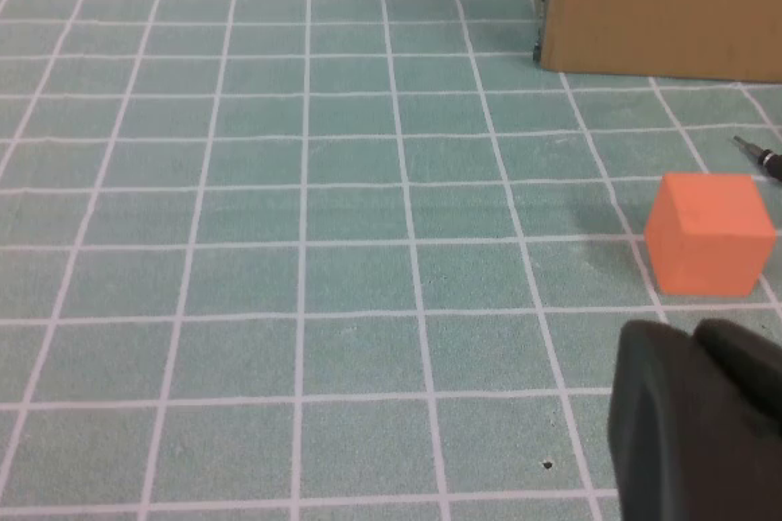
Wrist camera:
Q1. Guess how far the orange cube near [708, 232] is from the lens. (in centimeters) No need to be exact. Write numbers in words.
A1. Thirty-two centimetres

Q2. The orange cube near [708, 232]: how wide? (in centimeters) No need to be exact. Write numbers in words.
A2. Six centimetres

